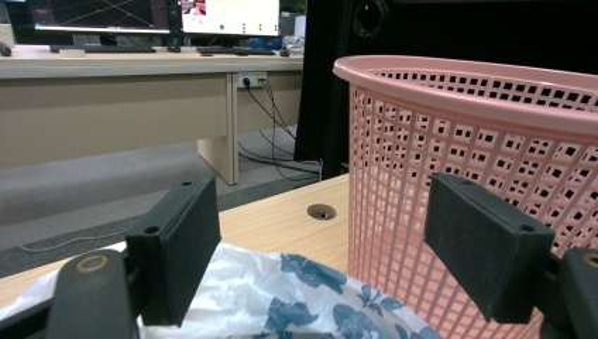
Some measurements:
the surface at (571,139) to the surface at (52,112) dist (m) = 1.63
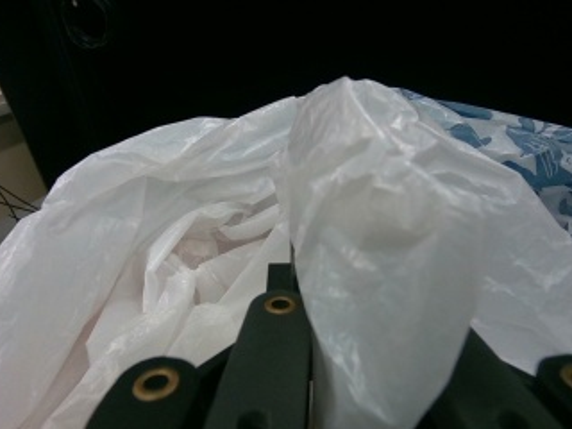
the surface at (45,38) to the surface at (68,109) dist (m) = 0.21
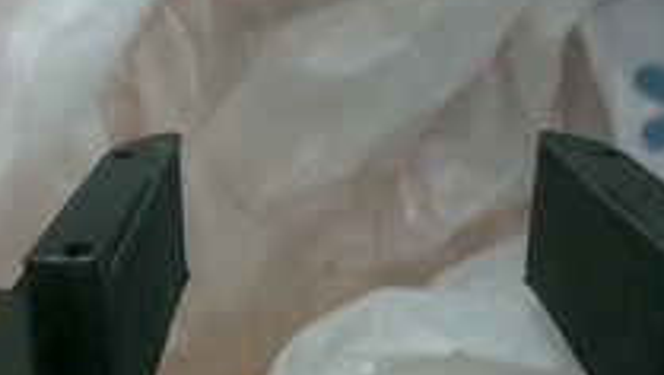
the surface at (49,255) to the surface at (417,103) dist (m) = 0.09
